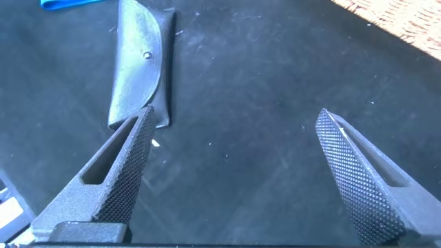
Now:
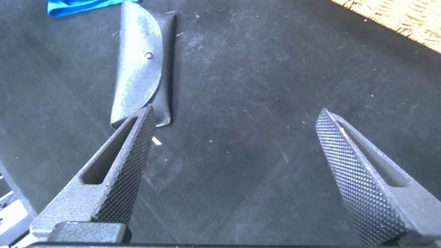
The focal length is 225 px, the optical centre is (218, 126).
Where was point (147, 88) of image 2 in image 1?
[146, 89]
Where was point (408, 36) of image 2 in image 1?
[412, 43]
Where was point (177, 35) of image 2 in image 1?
[176, 33]
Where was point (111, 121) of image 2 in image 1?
[109, 122]
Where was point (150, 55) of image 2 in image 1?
[149, 55]
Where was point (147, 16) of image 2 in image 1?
[146, 13]
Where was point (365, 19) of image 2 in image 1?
[369, 24]
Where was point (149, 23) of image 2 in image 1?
[147, 20]
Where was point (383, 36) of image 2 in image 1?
[386, 41]
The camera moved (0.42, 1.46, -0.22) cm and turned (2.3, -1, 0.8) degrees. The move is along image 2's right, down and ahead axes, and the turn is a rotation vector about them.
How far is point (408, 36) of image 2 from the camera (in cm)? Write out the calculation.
Same point in image 1: (412, 43)
Lens distortion: small
Without the rotation = (412, 43) rotated by (-2.3, 1, -0.8) degrees = (415, 49)
Parallax in y = 49 - 36 = 13 px
Pixels from centre = 49 - 126 = -77 px
Depth = (focal length * move down - pixels from centre * move ahead) / parallax = (225 * 1.46 - (-77) * (-0.22)) / 13 = (328.5 - 16.94) / 13 = 311.56 / 13 = 24.0 cm
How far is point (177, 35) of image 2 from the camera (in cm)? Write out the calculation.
Same point in image 1: (176, 33)
Lens distortion: small
Without the rotation = (176, 33) rotated by (-2.3, 1, -0.8) degrees = (179, 44)
Parallax in y = 44 - 35 = 9 px, too small to triangulate
Estimated depth ≈ 30.8 cm
